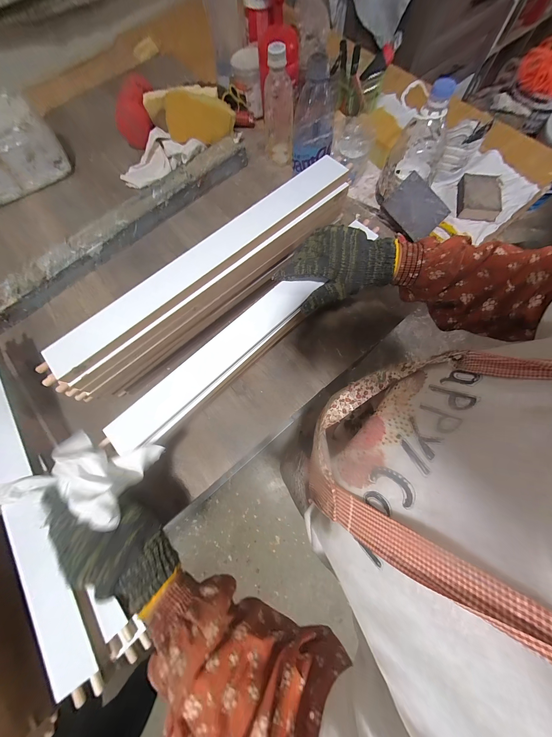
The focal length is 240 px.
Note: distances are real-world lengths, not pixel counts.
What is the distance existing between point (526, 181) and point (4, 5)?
1.25 metres

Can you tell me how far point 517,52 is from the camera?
1391mm

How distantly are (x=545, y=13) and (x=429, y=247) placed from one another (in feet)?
7.78

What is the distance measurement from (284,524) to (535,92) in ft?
7.79

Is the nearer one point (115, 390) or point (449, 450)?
point (449, 450)

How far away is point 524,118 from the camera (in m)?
1.18

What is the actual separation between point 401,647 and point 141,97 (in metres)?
0.86

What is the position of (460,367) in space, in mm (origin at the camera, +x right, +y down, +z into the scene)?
(163, -1, 210)

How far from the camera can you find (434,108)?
36.6 cm

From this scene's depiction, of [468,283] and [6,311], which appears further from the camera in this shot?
[6,311]

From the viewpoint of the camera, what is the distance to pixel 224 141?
19.43 inches

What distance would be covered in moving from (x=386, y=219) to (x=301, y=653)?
25.28 inches

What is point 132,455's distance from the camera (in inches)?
10.96

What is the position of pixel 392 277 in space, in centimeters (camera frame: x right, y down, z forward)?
(15.5, -12.1, 31.5)

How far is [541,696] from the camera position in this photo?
9.2cm

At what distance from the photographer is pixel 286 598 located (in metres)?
0.99

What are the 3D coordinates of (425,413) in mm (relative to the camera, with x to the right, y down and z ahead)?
(126, 38, 201)

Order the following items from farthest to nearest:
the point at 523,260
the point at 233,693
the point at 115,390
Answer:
the point at 115,390 > the point at 523,260 > the point at 233,693

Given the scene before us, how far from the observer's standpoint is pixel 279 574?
3.344 feet

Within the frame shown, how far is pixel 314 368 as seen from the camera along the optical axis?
1.312ft

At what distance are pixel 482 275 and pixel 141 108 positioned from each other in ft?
2.33

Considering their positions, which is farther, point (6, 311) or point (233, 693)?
point (6, 311)

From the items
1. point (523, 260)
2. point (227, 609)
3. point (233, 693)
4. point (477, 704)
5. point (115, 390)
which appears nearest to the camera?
point (477, 704)
